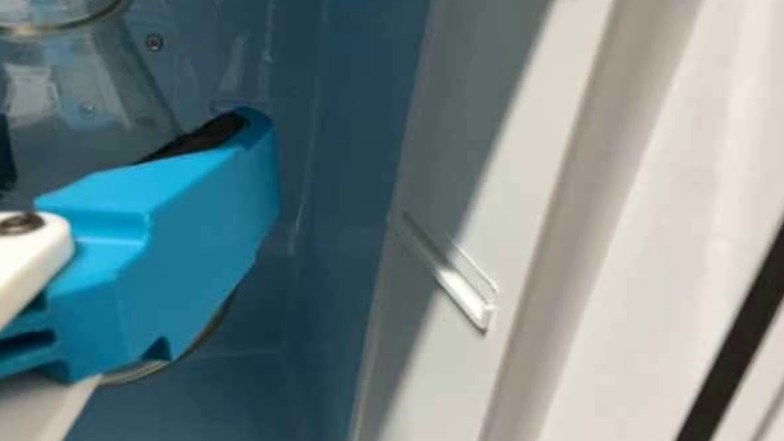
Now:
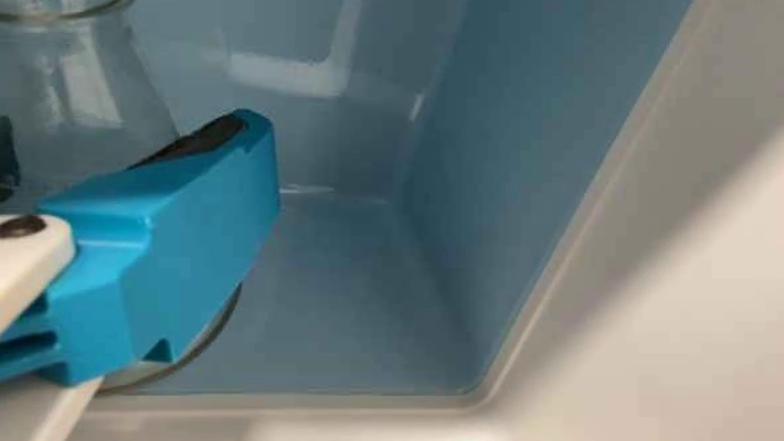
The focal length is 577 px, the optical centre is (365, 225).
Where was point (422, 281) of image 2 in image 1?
[303, 417]
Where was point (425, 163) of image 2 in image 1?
[299, 317]
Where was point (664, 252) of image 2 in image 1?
[396, 396]
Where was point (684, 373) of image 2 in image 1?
out of view
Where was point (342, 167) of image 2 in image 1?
[239, 326]
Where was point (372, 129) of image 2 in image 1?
[257, 295]
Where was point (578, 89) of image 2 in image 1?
[354, 276]
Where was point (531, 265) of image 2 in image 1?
[350, 404]
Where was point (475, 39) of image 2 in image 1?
[313, 226]
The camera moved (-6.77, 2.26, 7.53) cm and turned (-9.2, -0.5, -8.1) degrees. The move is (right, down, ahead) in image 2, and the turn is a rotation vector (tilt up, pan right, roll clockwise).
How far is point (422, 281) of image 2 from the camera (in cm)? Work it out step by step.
Same point in image 1: (303, 417)
Lens distortion: small
Corrected for the turn = (303, 417) rotated by (9.2, 0.5, 8.1) degrees = (291, 309)
Disparity in x = 291 - 422 = -131 px
Pixels from centre = 291 - 365 = -74 px
Depth = (focal length * move right - pixels from centre * move ahead) / disparity = (577 * (-6.77) - (-74) * 7.53) / (-131) = (-3906.29 - (-557.22)) / (-131) = -3349.07 / (-131) = 25.6 cm
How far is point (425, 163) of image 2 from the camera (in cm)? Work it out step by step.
Same point in image 1: (299, 317)
Lens distortion: small
Corrected for the turn = (299, 317) rotated by (9.2, 0.5, 8.1) degrees = (299, 214)
Disparity in x = 299 - 425 = -126 px
Pixels from centre = 299 - 365 = -66 px
Depth = (focal length * move right - pixels from centre * move ahead) / disparity = (577 * (-6.77) - (-66) * 7.53) / (-126) = (-3906.29 - (-496.98)) / (-126) = -3409.31 / (-126) = 27.1 cm
